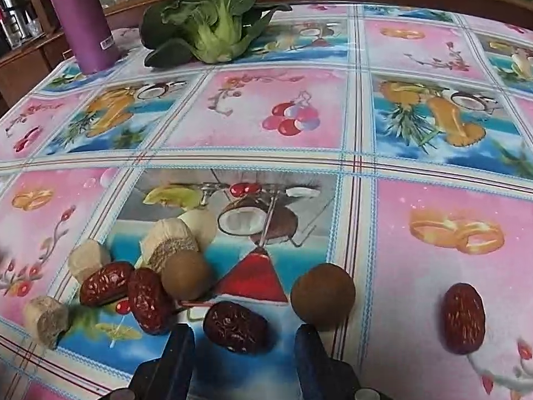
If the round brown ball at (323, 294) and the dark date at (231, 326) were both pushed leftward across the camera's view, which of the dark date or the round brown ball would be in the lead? the dark date
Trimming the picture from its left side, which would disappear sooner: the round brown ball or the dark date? the dark date
